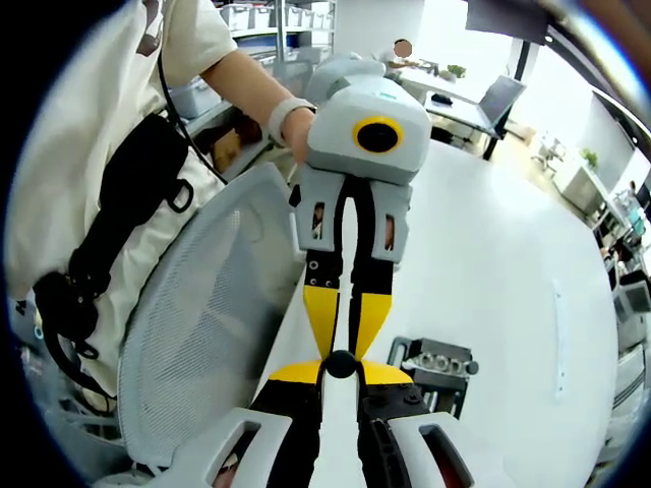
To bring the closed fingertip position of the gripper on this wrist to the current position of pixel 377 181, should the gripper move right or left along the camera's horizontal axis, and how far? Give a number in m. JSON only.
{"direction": "right", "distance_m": 0.027}

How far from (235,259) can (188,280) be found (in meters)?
0.09

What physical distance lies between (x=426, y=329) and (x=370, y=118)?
302 mm

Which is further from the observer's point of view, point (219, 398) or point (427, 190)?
point (427, 190)

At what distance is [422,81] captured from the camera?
55.12 inches

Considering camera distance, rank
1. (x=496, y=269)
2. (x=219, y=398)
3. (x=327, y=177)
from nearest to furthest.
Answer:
(x=327, y=177) < (x=219, y=398) < (x=496, y=269)

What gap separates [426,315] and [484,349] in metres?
0.13

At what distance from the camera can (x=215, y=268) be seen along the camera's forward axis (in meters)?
0.26

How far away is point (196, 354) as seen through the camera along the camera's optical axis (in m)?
0.23

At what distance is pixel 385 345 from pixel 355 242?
18.2 centimetres

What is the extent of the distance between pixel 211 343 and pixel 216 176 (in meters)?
0.24

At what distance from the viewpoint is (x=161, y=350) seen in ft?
0.59

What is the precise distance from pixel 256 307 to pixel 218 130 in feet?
5.21

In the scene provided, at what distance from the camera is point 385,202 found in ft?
0.48

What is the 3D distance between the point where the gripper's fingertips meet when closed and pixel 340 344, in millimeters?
174

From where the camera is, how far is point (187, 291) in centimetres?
22.1

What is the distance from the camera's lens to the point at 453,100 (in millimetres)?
664

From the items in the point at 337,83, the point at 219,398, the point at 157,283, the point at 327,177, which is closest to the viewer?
the point at 337,83

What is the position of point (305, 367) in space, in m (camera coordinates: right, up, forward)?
(-0.015, -0.052, 0.093)

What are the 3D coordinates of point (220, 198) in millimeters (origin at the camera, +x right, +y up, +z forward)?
(-149, 77, 242)

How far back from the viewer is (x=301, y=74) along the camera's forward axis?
4.475ft

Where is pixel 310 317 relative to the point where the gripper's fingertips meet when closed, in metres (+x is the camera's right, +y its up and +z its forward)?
(-0.019, 0.026, 0.000)

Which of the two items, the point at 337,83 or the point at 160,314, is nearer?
the point at 337,83

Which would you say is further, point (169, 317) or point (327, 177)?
point (169, 317)

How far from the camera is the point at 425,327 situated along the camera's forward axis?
0.30 meters

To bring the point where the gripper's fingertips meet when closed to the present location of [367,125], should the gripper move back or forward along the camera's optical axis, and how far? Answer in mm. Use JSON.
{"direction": "back", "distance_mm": 26}

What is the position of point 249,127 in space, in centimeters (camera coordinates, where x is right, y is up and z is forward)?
(-71.2, 107.6, 143.9)
